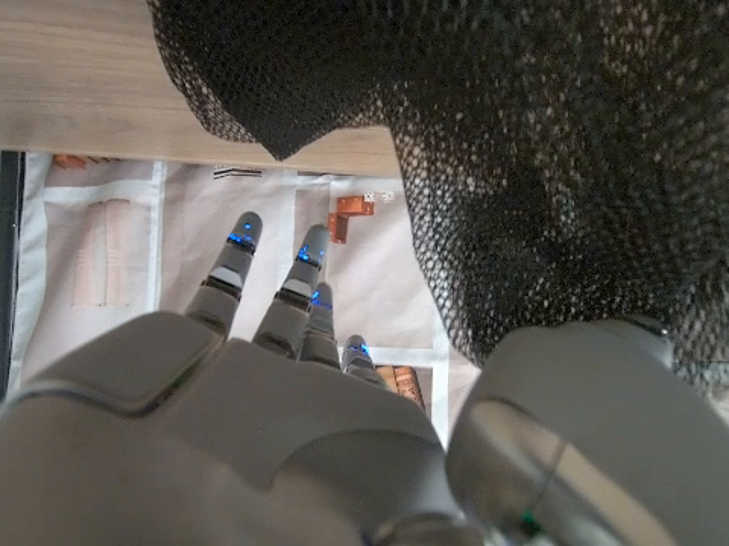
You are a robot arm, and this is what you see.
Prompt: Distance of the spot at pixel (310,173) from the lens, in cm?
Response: around 42.5 cm

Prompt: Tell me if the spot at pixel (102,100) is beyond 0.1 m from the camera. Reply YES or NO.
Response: YES

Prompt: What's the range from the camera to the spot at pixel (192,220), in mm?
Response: around 423 mm

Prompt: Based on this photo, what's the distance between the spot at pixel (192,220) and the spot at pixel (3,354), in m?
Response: around 0.307 m

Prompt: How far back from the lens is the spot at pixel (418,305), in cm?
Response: around 40.4 cm

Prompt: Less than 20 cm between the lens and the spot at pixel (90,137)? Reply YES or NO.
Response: NO

